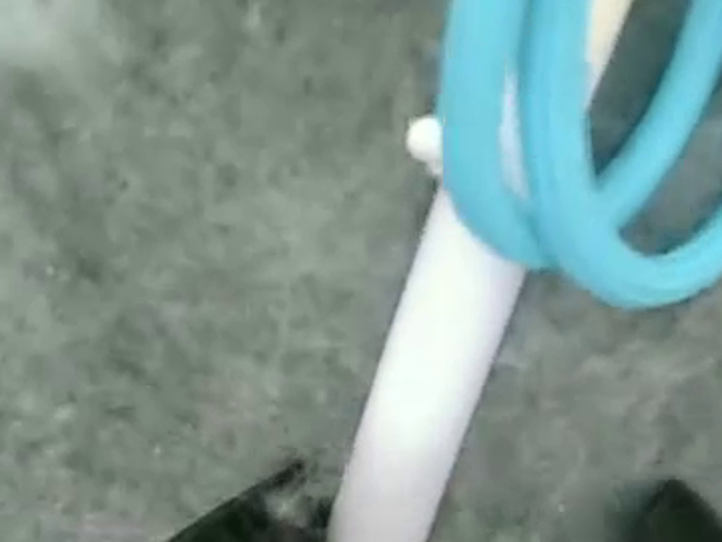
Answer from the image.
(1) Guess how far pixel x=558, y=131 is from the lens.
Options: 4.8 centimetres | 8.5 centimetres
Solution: 8.5 centimetres
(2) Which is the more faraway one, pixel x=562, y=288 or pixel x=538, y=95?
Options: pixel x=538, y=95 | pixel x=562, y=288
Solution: pixel x=562, y=288
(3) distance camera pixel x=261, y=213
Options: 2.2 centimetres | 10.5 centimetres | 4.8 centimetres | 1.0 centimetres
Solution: 10.5 centimetres
